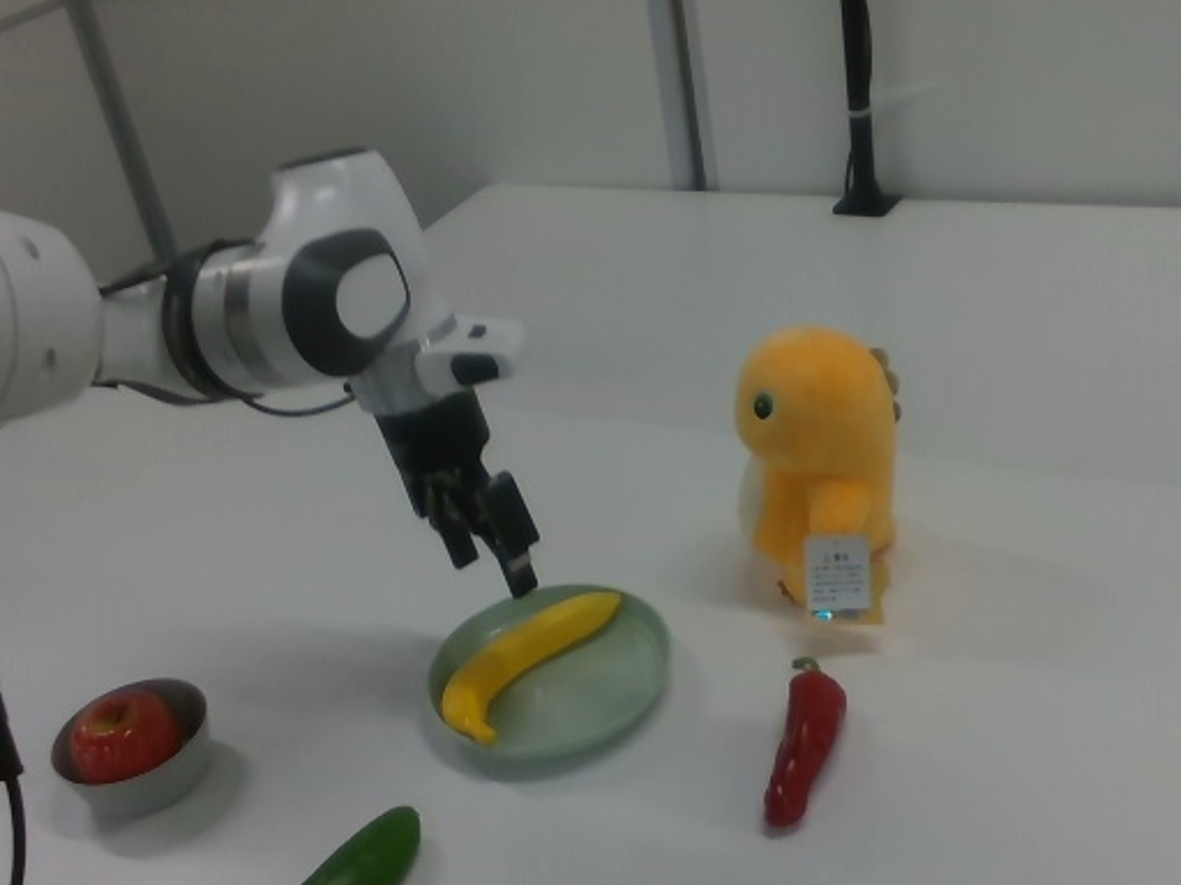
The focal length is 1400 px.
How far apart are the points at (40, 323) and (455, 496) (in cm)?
40.5
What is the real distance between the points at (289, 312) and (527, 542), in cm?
25.3
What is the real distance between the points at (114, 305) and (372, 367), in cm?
17.4
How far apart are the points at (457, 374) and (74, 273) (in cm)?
32.2
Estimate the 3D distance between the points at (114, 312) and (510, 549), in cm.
31.0
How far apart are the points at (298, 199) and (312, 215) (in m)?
0.018
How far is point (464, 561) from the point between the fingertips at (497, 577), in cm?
4.4
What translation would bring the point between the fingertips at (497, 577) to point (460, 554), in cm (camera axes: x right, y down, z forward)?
-3.3, -1.7, 2.7
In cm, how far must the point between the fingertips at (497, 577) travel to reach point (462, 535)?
5.0
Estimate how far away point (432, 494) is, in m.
1.053
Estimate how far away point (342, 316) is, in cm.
87.0
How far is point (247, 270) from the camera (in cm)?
86.7
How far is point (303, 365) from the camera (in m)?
0.872
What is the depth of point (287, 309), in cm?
85.3
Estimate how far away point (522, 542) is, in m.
1.014
